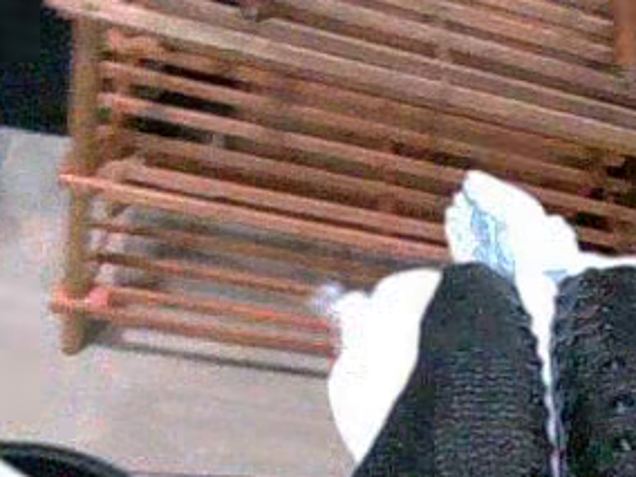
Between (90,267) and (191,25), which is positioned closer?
(191,25)

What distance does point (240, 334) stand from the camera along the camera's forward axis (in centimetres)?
98.7

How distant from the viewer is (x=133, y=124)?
912 millimetres

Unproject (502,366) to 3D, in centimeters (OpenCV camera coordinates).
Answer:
(1.5, 1.0, 7.2)

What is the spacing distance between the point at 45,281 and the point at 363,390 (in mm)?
986

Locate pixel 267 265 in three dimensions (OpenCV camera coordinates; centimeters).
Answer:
(-5.9, 3.1, 113.0)

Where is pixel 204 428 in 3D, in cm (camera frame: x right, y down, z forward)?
(-11.5, 19.9, 97.9)

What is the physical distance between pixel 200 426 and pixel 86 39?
0.434 m

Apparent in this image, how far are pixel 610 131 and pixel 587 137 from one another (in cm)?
2.1

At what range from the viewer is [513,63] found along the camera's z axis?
2.556ft

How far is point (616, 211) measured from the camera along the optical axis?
1001 mm

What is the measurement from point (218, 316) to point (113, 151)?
23.7 cm

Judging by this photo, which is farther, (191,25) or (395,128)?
(395,128)

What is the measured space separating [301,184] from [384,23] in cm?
21.8

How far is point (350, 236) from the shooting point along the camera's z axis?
851 millimetres

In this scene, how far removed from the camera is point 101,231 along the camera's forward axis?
43.62 inches

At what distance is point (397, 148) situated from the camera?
0.977 metres

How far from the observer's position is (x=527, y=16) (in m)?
0.838

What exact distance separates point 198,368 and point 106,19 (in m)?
0.447

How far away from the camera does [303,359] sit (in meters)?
1.059
